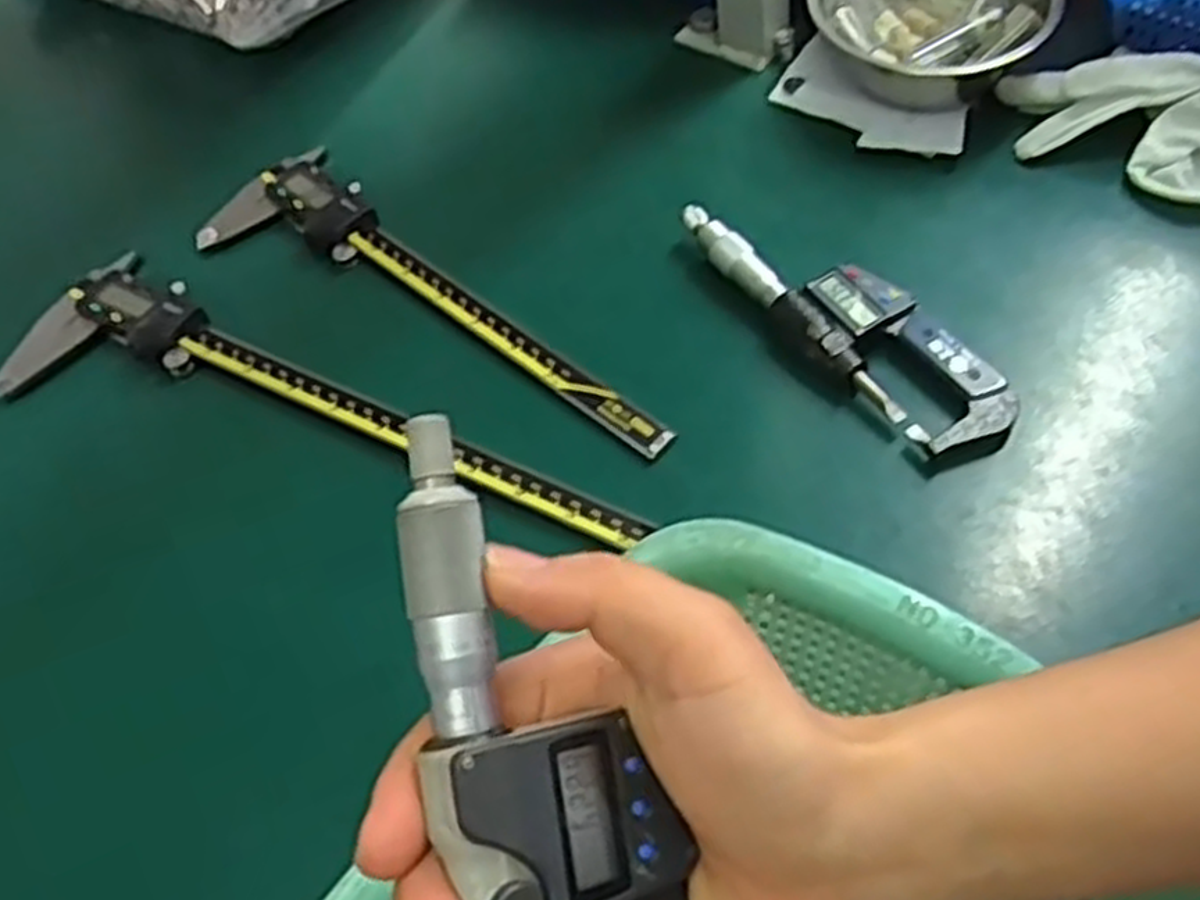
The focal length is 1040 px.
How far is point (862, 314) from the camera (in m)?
0.459
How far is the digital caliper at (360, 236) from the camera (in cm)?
48.8
